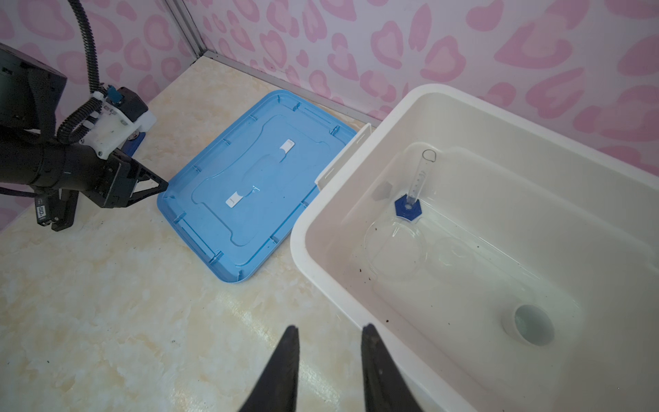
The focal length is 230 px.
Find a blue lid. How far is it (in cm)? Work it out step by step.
Position in the image: (232, 203)
Edge pixels: (191, 248), (320, 108)
Size in the image = √((320 - 191)² + (248 - 108)²) = 190 px
Real size ≈ 34.0 cm
Distance = focal length · real size / size in the image = 230 · 34.0 / 190 = 41.2 cm
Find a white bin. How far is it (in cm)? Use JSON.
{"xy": [547, 213], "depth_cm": 24.9}
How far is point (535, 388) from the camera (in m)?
0.267
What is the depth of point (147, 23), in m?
0.552
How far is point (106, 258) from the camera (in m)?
0.398
